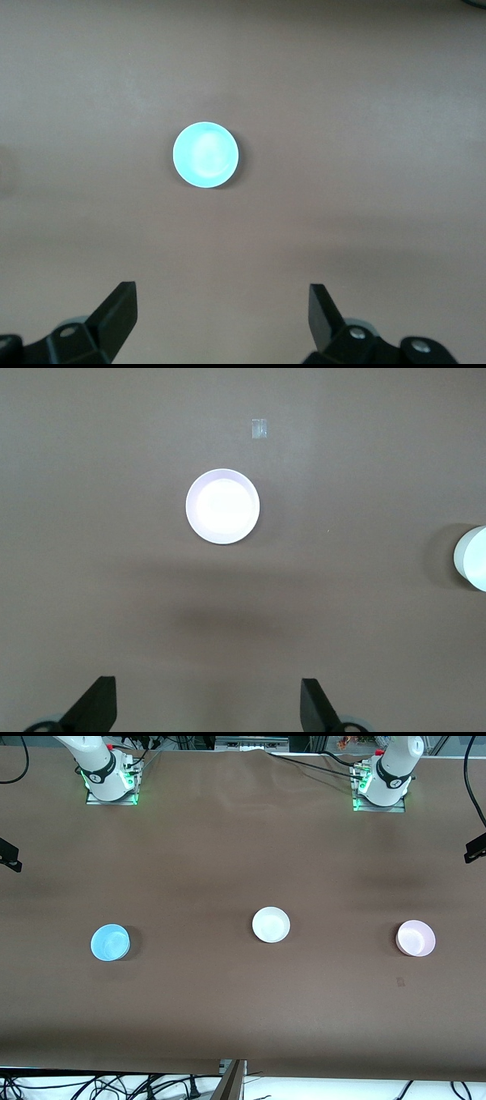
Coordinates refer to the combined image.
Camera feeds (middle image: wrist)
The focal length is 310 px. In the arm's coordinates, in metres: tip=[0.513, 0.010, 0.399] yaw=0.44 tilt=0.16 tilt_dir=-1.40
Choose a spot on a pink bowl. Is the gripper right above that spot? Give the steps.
Pink bowl: pixel (221, 506)
Where the gripper would land: (233, 545)
Gap right in the image ≈ -0.018 m
Gap up in the image ≈ 0.069 m
Image right, in the arm's axes = (cos(yaw), sin(yaw)) = (cos(0.44), sin(0.44)) = (0.905, 0.426)
Image up, in the arm's axes = (-sin(yaw), cos(yaw)) = (-0.426, 0.905)
Move = gap right · image right + gap up · image up = -0.018 · (0.905, 0.426) + 0.069 · (-0.426, 0.905) = (-0.046, 0.055) m
Goal = tip + move = (0.513, 0.010) + (-0.046, 0.055) = (0.467, 0.065) m
Distance to move = √((-0.046)² + 0.055²) = 0.072 m
Lined up (within 0.02 m)? 0.072 ≥ 0.02, so no
